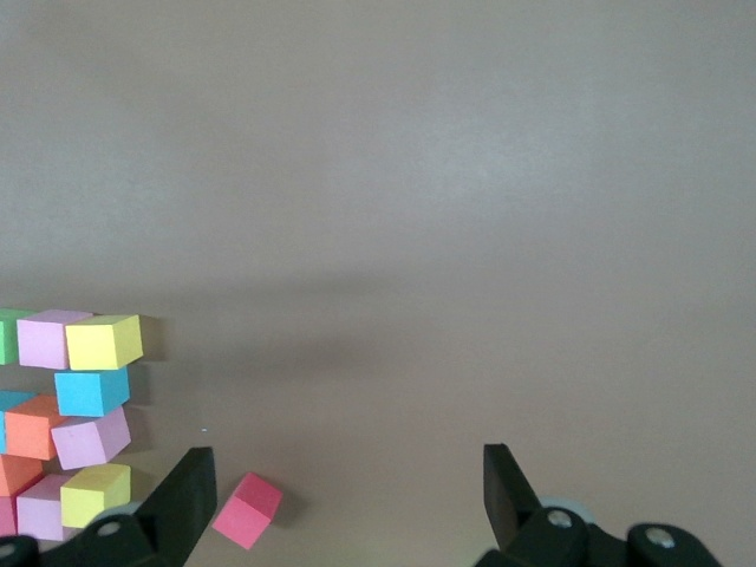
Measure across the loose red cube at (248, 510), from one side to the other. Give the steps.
True span ≈ 6.5 cm
Edge pixels: (229, 497), (269, 524)
Span in the image = √((269 − 229)² + (524 − 497)²) = 48 px
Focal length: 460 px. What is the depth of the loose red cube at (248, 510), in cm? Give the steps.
Distance from the camera = focal length × true span / span in the image = 460 × 6.5 / 48 = 62.3 cm
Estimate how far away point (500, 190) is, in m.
0.578
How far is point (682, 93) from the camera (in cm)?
54.9
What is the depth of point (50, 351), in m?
0.584
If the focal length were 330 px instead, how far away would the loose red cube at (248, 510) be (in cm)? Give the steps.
Distance from the camera = focal length × true span / span in the image = 330 × 6.5 / 48 = 44.7 cm
